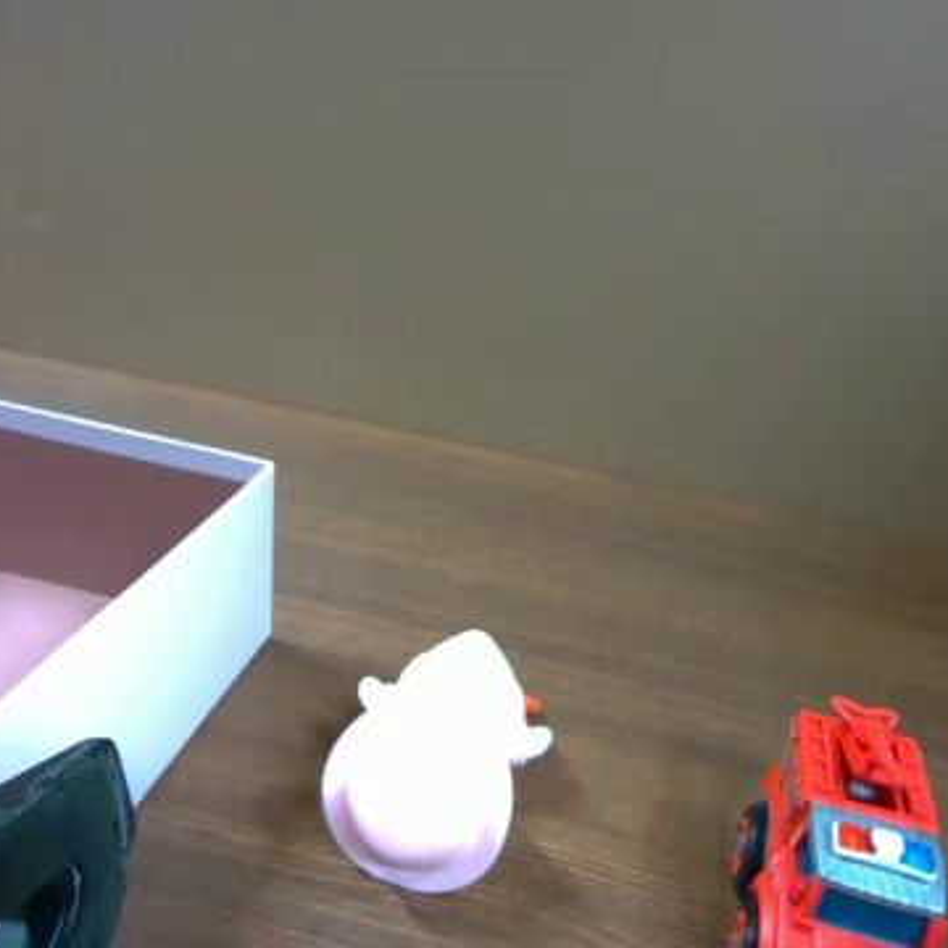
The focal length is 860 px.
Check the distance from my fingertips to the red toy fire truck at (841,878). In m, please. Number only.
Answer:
0.192
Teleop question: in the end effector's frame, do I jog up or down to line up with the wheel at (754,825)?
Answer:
down
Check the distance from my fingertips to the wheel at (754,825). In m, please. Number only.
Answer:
0.247
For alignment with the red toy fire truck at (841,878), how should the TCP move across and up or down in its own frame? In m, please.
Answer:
right 0.081; down 0.139
